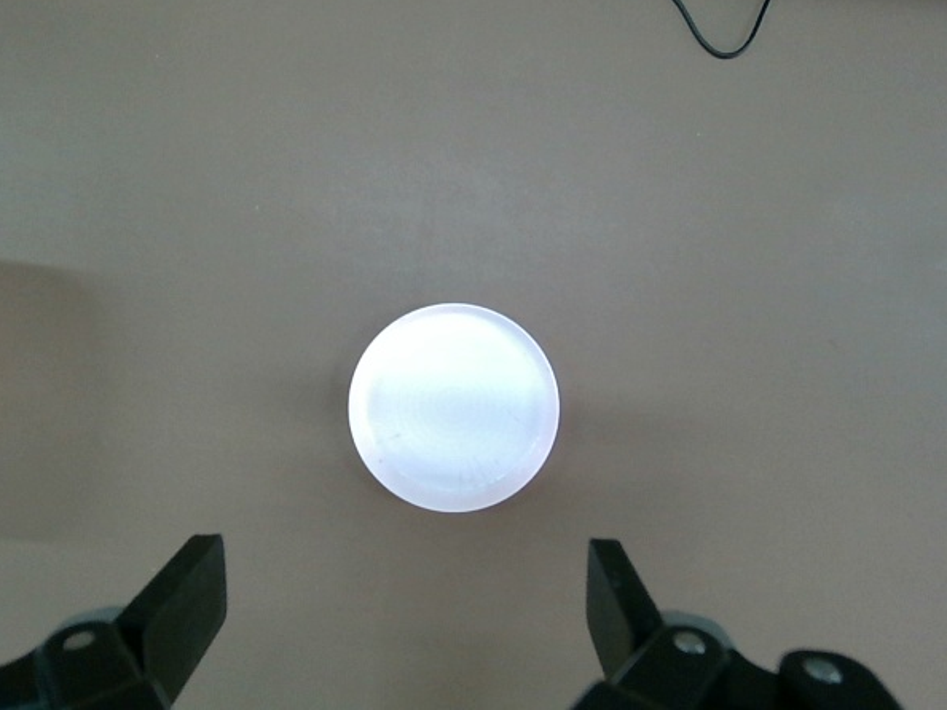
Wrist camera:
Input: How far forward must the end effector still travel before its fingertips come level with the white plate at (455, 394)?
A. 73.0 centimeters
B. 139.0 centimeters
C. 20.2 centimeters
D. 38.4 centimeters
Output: D
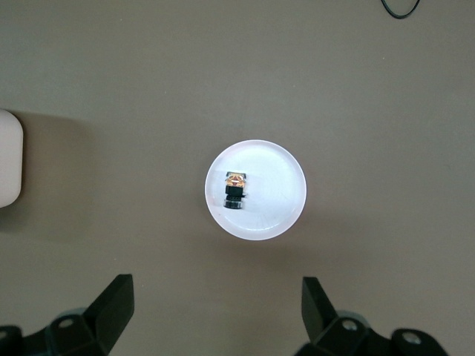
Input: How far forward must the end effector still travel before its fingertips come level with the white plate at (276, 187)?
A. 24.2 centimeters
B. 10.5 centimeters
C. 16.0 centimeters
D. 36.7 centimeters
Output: D
